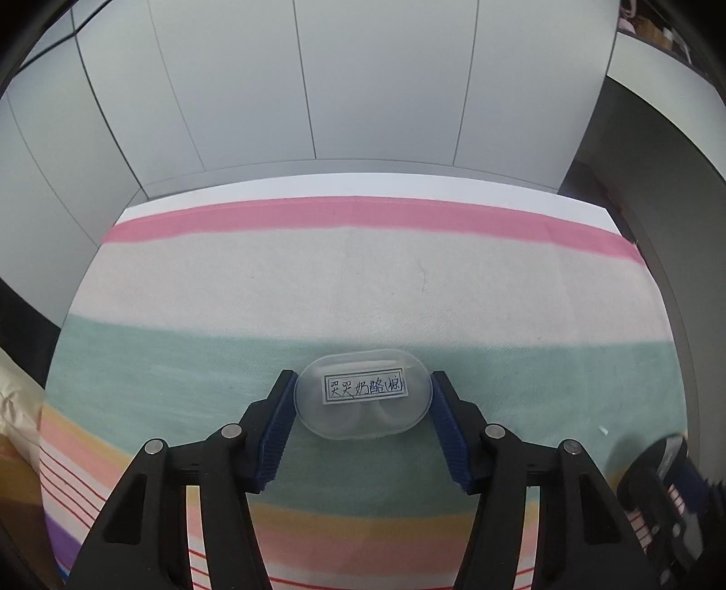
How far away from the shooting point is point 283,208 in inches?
7.49

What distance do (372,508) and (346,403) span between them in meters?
0.053

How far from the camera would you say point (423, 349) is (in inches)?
5.40

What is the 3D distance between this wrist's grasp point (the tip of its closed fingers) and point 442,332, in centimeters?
4.9

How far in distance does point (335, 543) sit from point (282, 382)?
0.263 feet

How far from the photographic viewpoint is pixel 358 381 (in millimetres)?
110

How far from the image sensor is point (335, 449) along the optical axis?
0.115 metres

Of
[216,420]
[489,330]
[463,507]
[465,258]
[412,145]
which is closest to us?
[463,507]

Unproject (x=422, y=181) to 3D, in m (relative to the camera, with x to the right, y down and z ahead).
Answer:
(0.049, -0.101, 0.203)

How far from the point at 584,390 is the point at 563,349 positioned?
2.9 centimetres

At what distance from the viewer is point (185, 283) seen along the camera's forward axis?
0.529 ft

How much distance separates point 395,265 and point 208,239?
136mm

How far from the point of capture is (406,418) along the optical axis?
105mm

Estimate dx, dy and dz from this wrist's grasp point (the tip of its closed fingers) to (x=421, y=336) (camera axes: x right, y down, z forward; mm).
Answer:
(31, -20, 10)

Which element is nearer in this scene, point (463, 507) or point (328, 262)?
point (463, 507)

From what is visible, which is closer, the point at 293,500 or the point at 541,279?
the point at 293,500

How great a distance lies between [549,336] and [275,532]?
0.589ft

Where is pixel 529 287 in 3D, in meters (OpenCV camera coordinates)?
(0.106, -0.012, 0.153)

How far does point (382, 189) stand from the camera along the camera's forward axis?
0.647 ft

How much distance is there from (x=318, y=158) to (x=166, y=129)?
62.3cm

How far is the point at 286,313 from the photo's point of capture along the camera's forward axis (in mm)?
149

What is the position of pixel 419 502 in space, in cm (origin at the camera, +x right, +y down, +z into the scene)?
(2.6, 8.7, 10.1)

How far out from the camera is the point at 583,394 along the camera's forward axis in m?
0.118

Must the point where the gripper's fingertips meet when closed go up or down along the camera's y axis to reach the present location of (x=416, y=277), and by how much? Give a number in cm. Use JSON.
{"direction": "up", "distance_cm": 5.2}

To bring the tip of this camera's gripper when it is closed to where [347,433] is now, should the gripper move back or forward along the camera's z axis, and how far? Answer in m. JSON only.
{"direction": "back", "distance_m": 0.026}

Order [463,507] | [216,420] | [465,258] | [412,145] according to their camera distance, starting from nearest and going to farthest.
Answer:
[463,507] → [216,420] → [465,258] → [412,145]
